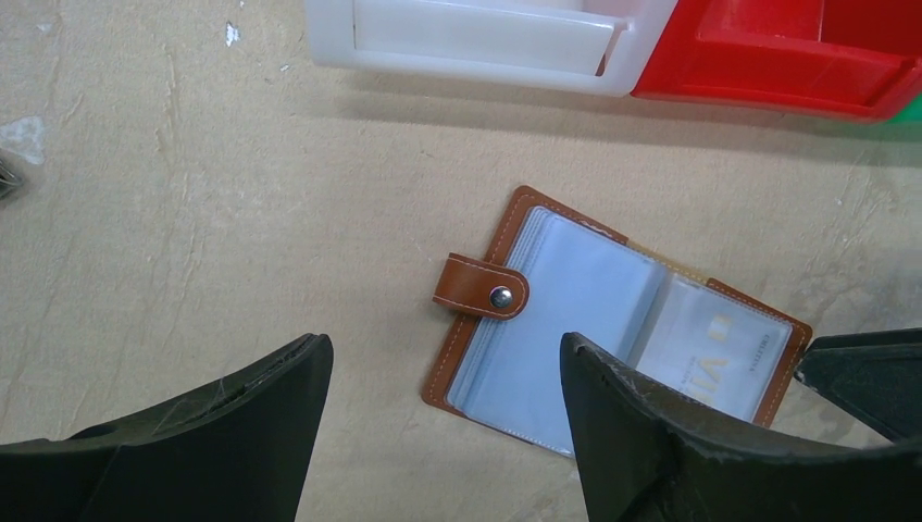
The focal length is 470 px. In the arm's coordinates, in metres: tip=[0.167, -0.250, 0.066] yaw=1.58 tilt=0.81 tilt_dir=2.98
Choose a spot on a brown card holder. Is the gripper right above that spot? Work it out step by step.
Brown card holder: pixel (472, 277)
Where the gripper would land: (426, 318)
Offset right in the picture ≈ 0.015 m
Offset up in the picture ≈ 0.020 m
Picture right, in the arm's axes = (cos(yaw), sin(yaw)) = (cos(1.58), sin(1.58)) = (-0.009, 1.000)
Picture up, in the arm's axes = (-sin(yaw), cos(yaw)) = (-1.000, -0.009)
Move = offset right × picture right + offset up × picture up = 0.015 × (-0.009, 1.000) + 0.020 × (-1.000, -0.009) = (-0.020, 0.015) m
Goal = tip + move = (0.167, -0.250) + (-0.020, 0.015) = (0.147, -0.235) m
Distance to move = √((-0.020)² + 0.015²) = 0.025 m
Lined up (within 0.02 m)? 0.025 ≥ 0.02, so no
